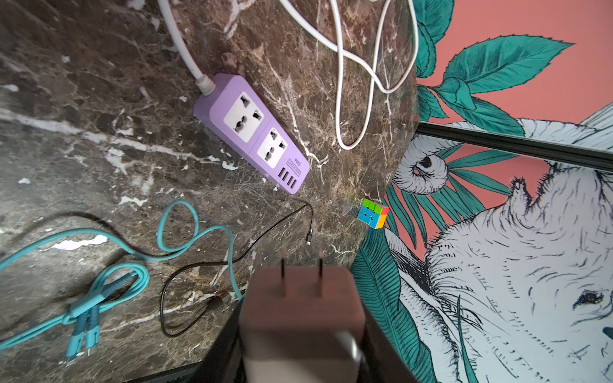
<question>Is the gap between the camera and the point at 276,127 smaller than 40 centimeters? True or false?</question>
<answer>True.</answer>
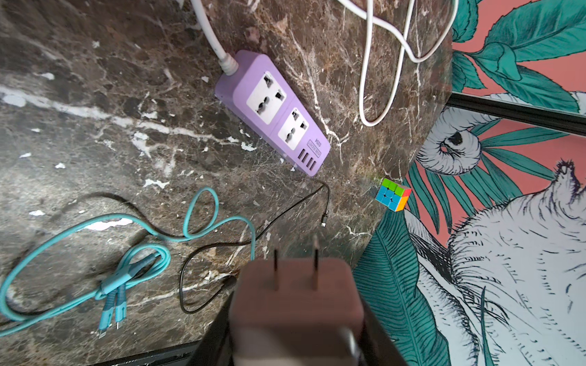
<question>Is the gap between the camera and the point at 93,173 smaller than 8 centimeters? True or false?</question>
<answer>False.</answer>
